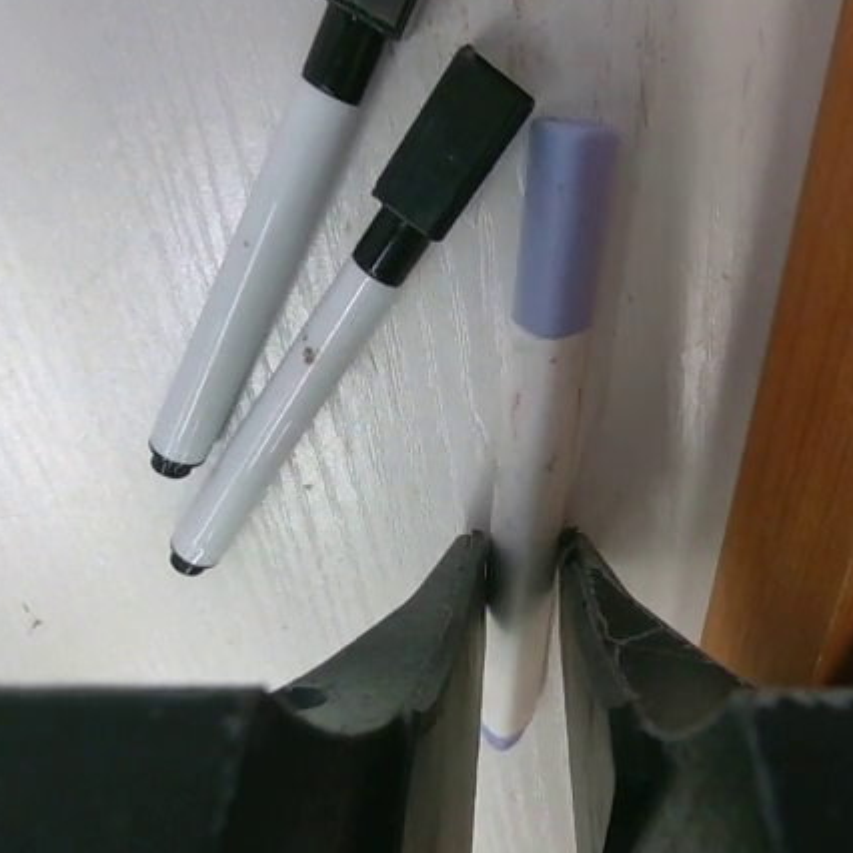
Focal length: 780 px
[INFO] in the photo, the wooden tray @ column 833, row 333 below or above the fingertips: Above.
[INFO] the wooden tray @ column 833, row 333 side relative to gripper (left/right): Right.
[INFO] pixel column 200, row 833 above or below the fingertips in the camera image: Below.
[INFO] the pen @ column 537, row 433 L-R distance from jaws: 0.3 cm to the right.
